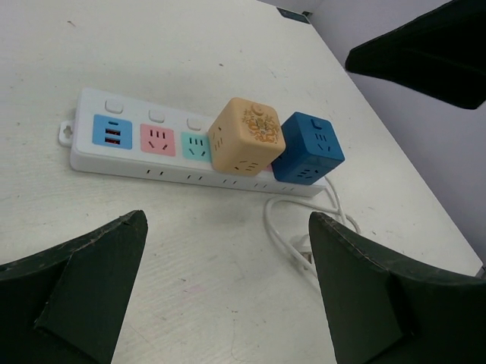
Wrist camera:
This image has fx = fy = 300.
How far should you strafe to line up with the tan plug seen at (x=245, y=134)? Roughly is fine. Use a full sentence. Compared with the fingertips, the tan plug seen at (x=245, y=134) sits off to the side by 1 centimetre to the right.
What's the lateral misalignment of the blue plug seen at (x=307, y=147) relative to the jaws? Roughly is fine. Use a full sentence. Taken left-right from the claw, the blue plug seen at (x=307, y=147) is located 8 centimetres to the right.
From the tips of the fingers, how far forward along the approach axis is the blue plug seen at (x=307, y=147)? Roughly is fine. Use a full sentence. Depth-wise, along the approach, the blue plug seen at (x=307, y=147) lies in front of the fingers by 15 centimetres.
